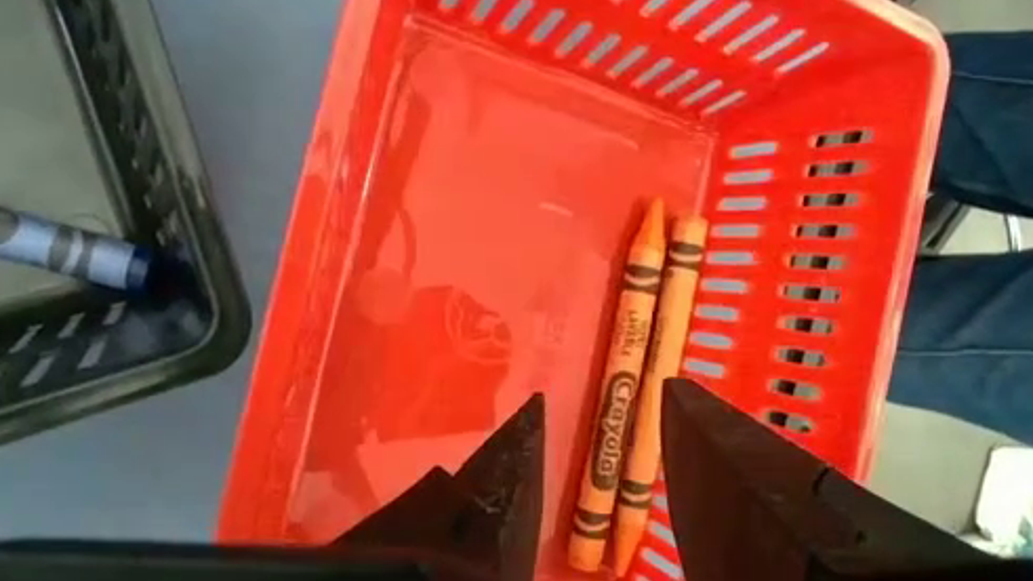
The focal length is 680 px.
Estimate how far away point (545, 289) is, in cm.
16.8
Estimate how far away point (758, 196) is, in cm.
16.6
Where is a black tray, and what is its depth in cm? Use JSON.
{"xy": [15, 108], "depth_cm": 12.4}
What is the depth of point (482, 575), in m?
0.05
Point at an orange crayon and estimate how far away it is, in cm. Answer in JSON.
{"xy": [640, 283], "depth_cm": 17.0}
